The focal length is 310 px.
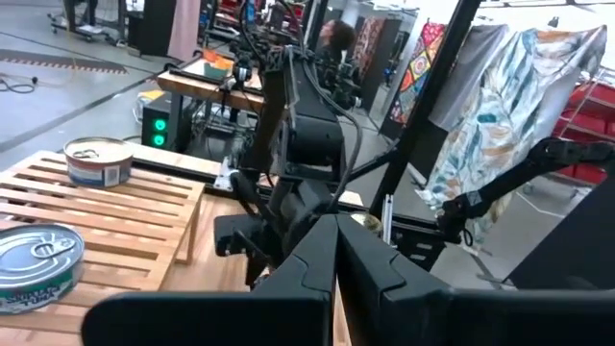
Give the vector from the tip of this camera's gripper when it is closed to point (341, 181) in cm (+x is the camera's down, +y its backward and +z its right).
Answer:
(-1.3, -25.8, 2.8)

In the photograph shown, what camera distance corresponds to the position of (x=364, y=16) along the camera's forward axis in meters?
4.630

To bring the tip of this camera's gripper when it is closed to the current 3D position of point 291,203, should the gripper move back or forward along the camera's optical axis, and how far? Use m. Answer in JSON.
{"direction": "forward", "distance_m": 0.232}

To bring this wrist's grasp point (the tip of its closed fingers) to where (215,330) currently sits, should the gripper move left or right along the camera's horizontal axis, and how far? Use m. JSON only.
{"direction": "left", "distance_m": 0.021}

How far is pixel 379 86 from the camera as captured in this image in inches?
197.90

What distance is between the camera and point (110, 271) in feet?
1.085

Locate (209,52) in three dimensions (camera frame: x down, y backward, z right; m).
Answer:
(-0.937, -2.352, -0.762)

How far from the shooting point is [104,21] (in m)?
4.739

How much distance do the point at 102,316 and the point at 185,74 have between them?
6.558 feet

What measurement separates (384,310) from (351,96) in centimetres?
182.6

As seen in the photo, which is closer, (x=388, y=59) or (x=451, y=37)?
(x=451, y=37)

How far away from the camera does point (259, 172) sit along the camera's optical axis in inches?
31.52

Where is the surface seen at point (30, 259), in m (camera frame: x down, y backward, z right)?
(0.077, -0.283, -0.257)

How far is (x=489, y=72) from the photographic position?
299.7 cm

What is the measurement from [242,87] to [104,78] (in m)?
2.974

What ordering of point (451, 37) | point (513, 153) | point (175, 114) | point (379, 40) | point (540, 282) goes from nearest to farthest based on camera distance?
point (451, 37) < point (175, 114) < point (540, 282) < point (513, 153) < point (379, 40)

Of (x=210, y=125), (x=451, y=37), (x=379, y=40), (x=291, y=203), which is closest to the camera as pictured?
(x=291, y=203)

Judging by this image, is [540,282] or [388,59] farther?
[388,59]

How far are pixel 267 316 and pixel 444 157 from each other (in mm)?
3670

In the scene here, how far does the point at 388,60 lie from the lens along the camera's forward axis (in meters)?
4.861

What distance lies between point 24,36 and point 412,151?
5568 millimetres

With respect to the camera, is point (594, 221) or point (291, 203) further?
point (594, 221)

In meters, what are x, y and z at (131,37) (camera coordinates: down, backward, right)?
(-2.103, -4.703, -2.720)

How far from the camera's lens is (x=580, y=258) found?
1.854 m

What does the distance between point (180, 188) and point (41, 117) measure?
9.733ft

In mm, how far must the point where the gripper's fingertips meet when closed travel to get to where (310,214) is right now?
203

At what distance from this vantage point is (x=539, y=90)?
233.7 cm
